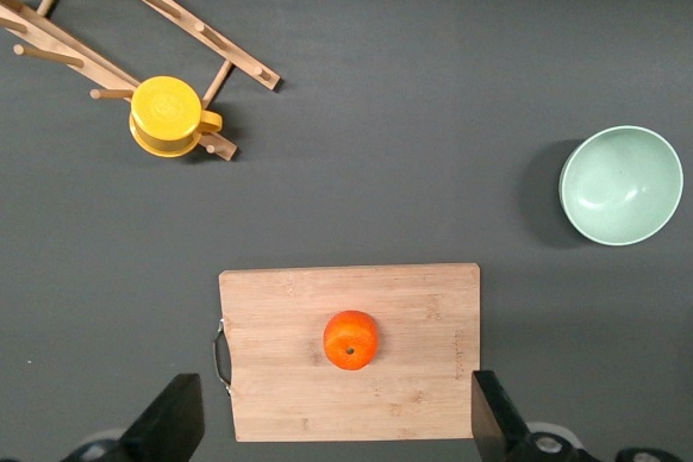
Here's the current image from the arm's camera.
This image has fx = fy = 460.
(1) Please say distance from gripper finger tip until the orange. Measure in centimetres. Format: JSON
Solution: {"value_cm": 37.6}
